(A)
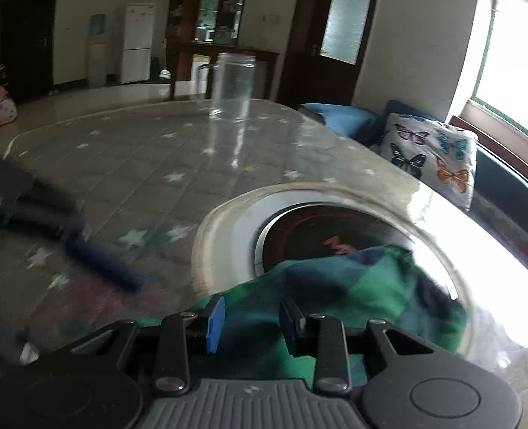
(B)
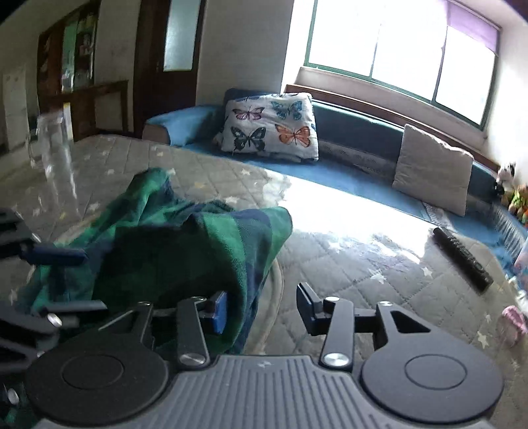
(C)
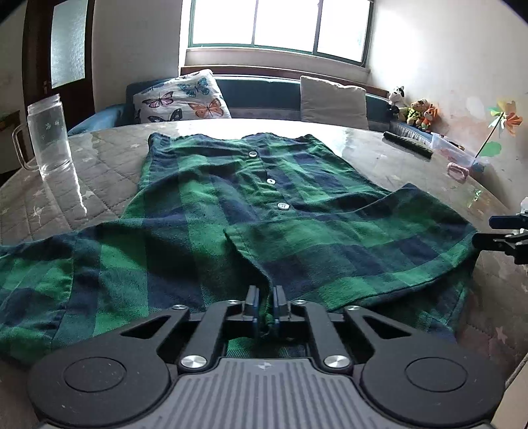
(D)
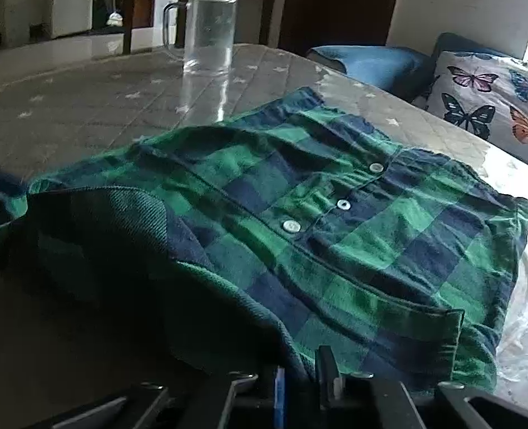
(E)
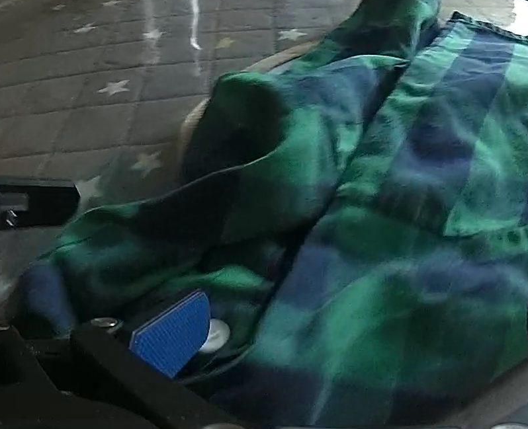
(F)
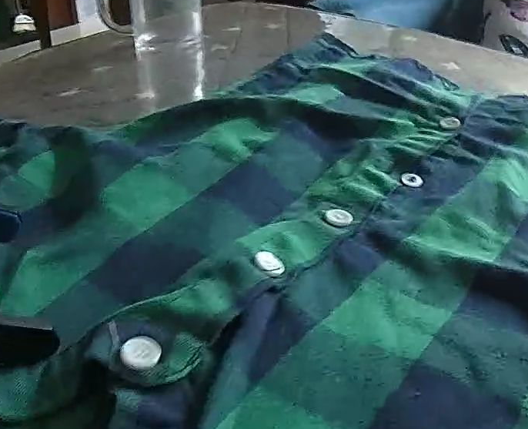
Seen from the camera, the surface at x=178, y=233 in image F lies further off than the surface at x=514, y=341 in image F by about 66 millimeters.
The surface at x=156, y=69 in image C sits 1527 millimeters from the camera.
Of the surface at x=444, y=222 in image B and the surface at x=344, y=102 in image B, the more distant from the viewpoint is the surface at x=344, y=102 in image B.
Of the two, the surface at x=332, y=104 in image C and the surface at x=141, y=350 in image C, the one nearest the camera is the surface at x=141, y=350 in image C.
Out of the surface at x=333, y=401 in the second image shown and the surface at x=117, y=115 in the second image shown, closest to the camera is the surface at x=333, y=401 in the second image shown.
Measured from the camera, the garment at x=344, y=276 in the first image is 196 millimeters away.
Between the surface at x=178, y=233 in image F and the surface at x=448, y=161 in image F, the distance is 173 millimeters.
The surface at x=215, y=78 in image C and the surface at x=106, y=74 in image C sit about 967 millimeters from each other.
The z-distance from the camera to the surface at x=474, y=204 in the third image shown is 377 millimeters.
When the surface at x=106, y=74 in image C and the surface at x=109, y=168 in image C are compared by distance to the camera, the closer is the surface at x=109, y=168 in image C.
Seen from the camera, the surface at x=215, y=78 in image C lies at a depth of 1584 millimeters.
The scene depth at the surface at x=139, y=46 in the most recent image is 636 millimeters.
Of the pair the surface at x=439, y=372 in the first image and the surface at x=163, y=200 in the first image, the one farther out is the surface at x=163, y=200 in the first image.
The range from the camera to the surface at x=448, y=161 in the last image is 339 millimeters.
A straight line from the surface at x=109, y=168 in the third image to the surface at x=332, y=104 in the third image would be 1849 millimeters long.
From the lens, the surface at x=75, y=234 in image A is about 147 millimeters away.
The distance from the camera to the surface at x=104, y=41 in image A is 3529 millimeters.
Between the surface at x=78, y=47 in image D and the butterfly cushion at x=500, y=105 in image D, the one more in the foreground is the butterfly cushion at x=500, y=105 in image D.
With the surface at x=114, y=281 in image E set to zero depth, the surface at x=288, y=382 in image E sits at -58 millimeters.
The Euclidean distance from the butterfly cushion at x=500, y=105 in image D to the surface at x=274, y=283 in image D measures 1548 millimeters.
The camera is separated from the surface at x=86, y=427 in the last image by 176 millimeters.
